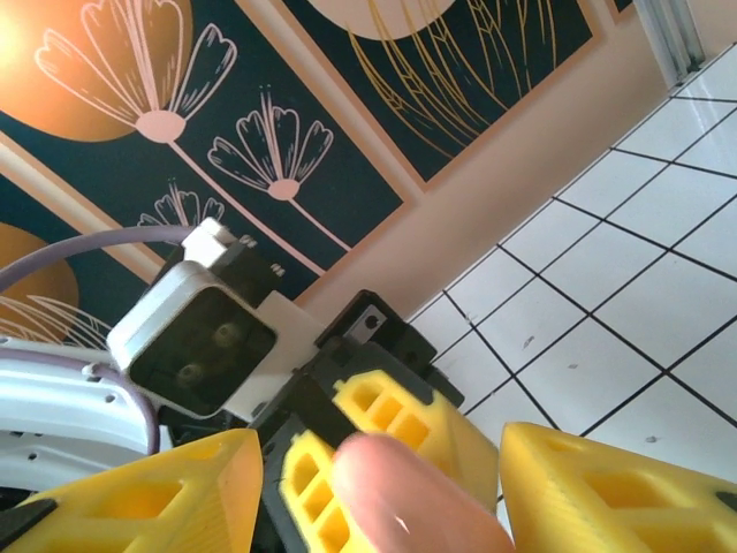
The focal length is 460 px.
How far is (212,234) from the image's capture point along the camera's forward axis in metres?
0.178

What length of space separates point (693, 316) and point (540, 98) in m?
0.395

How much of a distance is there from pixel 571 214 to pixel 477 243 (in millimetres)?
145

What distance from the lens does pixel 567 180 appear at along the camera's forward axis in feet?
2.110

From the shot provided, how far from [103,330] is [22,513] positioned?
27.13 inches

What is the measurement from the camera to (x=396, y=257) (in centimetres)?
70.7

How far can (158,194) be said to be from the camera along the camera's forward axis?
598 mm

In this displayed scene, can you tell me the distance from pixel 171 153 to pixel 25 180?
17.7 cm

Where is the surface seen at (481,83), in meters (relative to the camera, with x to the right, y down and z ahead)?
(0.159, -0.276, 0.631)

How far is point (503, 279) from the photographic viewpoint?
1.936 ft

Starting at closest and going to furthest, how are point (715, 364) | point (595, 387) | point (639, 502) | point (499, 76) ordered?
1. point (639, 502)
2. point (715, 364)
3. point (595, 387)
4. point (499, 76)

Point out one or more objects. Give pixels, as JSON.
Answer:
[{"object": "lid", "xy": [415, 497]}]

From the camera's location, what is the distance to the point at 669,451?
33.9cm

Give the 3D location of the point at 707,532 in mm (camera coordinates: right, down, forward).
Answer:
(42, 31, 56)

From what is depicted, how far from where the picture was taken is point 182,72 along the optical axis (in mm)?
547

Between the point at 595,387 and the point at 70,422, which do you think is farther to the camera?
the point at 595,387

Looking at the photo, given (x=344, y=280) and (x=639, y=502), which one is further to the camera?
(x=344, y=280)

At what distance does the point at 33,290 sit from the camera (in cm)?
61.7
